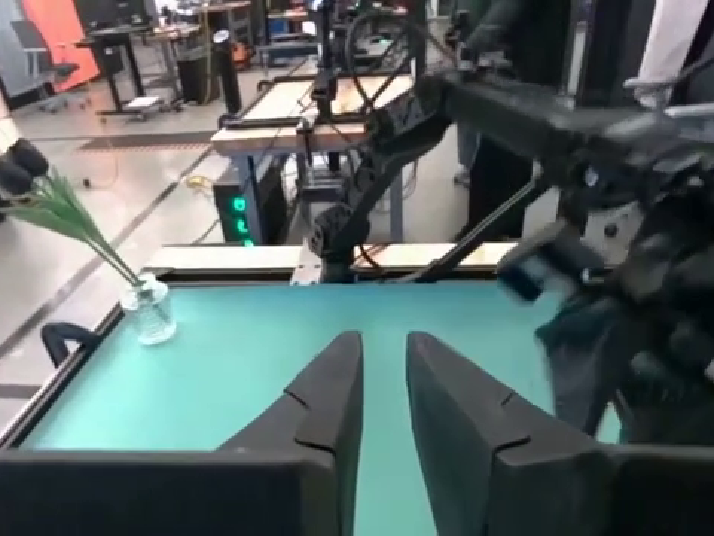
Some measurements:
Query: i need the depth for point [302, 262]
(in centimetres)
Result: Measured from the camera, point [302, 262] is 88.9 centimeters away.
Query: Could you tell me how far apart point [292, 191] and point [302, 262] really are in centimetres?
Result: The estimated distance from point [302, 262] to point [292, 191] is 192.5 centimeters.
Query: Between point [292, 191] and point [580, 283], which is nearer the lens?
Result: Point [580, 283] and point [292, 191] differ in depth, and the closer of them is point [580, 283].
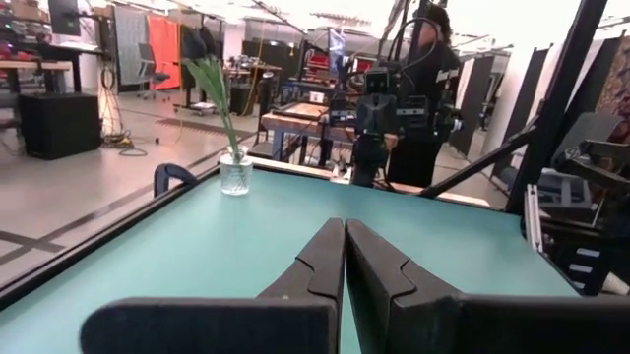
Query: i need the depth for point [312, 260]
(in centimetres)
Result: Measured from the camera, point [312, 260] is 7.3 centimeters away.
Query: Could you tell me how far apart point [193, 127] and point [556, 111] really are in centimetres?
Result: The estimated distance from point [556, 111] to point [193, 127] is 485.9 centimeters.
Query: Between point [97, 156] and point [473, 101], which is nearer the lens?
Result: Point [473, 101] and point [97, 156] differ in depth, and the closer of them is point [97, 156].
